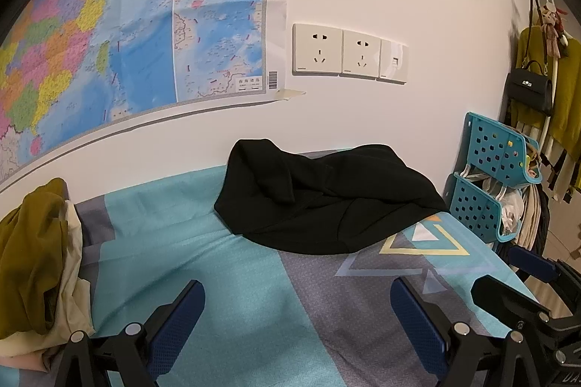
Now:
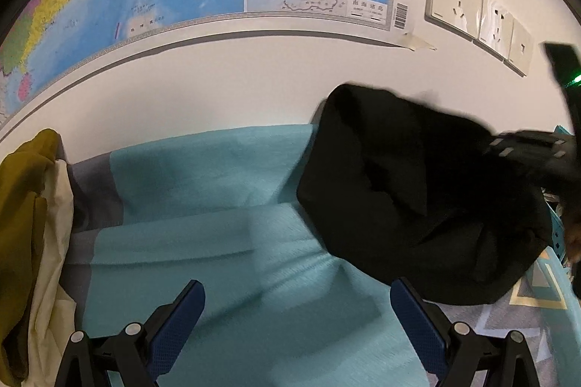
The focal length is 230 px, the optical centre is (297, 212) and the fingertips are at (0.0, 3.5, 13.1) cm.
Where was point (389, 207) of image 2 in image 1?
[269, 206]
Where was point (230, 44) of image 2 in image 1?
[171, 123]
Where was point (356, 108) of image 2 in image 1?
[245, 155]
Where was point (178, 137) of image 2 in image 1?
[147, 183]
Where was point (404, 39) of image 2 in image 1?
[278, 94]
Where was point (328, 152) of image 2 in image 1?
[233, 181]
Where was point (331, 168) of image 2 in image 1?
[235, 190]
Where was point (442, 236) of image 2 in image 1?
[309, 213]
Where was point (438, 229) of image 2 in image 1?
[304, 212]
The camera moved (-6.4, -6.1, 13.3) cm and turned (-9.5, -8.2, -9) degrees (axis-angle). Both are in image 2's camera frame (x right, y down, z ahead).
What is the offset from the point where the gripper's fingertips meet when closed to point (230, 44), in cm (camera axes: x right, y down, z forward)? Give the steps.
Match in image 1: (171, 123)
Lens distortion: too large to triangulate
Depth by eye: about 16.3 cm
Right of the camera: about -6.2 cm
Down from the camera: about -15.5 cm
Offset = (right, down, depth) - fingertips = (-6.2, -15.5, 16.3) - (0.0, 3.5, 13.1) = (-6.2, -19.0, 3.2) cm
Between the fingers? no
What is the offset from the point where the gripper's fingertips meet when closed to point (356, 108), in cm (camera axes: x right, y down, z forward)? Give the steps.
Match in image 1: (245, 155)
Lens distortion: too large to triangulate
Depth by eye: about 18.6 cm
Right of the camera: about 5.3 cm
Down from the camera: about -9.3 cm
Offset = (right, down, depth) - fingertips = (5.3, -9.3, 18.6) - (0.0, 3.5, 13.1) = (5.3, -12.8, 5.5) cm
Between the fingers? no
